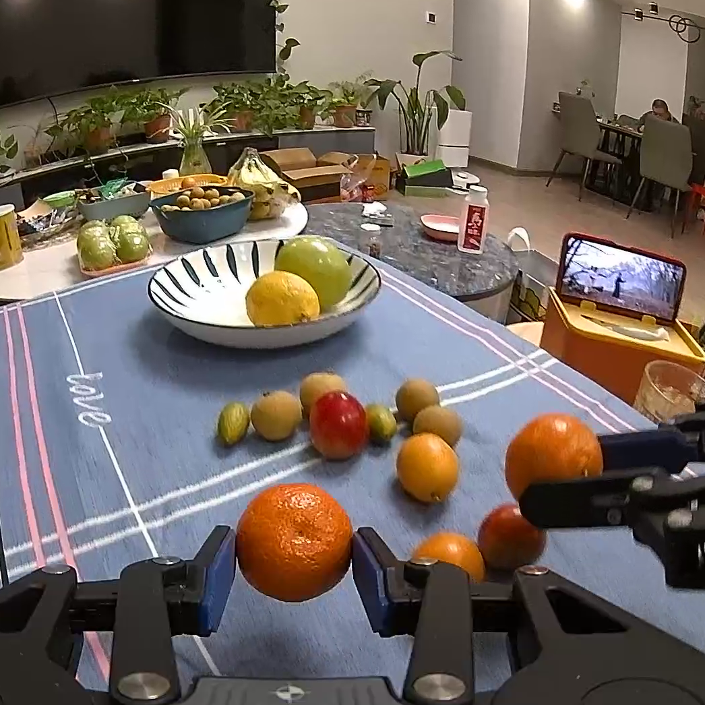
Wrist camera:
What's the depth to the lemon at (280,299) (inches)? about 13.0 in
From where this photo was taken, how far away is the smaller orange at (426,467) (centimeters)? about 23.1 cm
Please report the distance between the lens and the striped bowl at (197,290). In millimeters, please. about 420 mm
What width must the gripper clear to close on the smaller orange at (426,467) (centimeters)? about 3.0 cm
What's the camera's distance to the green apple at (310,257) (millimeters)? about 361 mm
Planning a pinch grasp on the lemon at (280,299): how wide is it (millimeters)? about 49 mm
